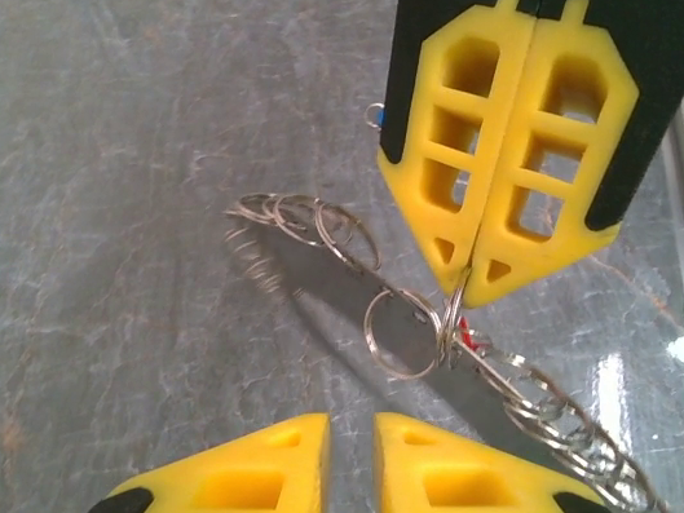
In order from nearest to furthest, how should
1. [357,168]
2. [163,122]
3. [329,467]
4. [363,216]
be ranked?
1. [329,467]
2. [363,216]
3. [357,168]
4. [163,122]

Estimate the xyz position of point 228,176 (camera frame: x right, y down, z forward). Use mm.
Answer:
(-82, -58, 368)

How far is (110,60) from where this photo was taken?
1.482ft

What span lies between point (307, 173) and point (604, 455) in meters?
0.249

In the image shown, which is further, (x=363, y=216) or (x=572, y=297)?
(x=363, y=216)

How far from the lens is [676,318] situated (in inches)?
11.45

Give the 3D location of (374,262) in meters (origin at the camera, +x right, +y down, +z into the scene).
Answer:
(0.020, 0.004, 0.323)

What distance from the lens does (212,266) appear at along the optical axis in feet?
1.072

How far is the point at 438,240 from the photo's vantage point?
4.52 inches

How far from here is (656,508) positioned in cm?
24.0

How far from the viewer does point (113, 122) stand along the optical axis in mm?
406

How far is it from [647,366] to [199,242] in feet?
0.911

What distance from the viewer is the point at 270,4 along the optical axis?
48.5 centimetres

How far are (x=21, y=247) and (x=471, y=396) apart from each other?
307mm

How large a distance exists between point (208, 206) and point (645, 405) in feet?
0.953

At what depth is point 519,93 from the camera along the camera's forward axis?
0.092 m

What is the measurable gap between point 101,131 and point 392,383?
0.302 meters

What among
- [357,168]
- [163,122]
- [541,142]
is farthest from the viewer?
[163,122]

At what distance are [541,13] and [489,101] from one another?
0.017 metres

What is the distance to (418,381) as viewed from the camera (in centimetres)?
28.0

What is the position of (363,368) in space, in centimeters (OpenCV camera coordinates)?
(1.2, 6.3, 28.6)

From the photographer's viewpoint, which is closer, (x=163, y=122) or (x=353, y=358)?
(x=353, y=358)
